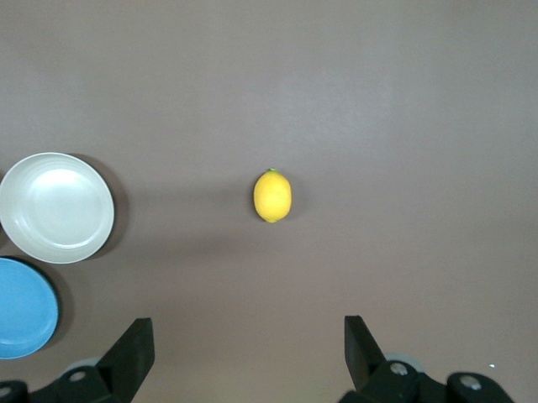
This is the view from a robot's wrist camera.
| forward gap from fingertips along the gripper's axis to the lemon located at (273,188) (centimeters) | 37.1 |
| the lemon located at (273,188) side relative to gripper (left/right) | right |
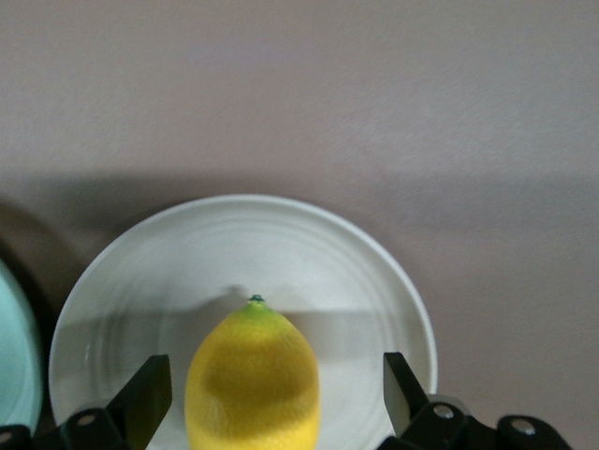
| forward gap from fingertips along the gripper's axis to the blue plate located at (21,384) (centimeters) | 1.8 |
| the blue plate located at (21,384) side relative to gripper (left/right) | left |
